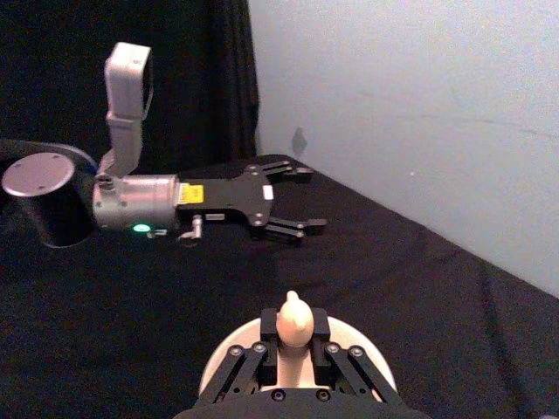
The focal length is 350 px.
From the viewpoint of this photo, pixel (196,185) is 356 millimetres away.
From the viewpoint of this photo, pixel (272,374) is 131 millimetres away.
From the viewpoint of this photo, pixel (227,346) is 263 millimetres away.
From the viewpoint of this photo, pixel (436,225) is 523 millimetres away.
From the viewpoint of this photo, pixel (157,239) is 531 millimetres away.
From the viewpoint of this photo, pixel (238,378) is 116 millimetres away.
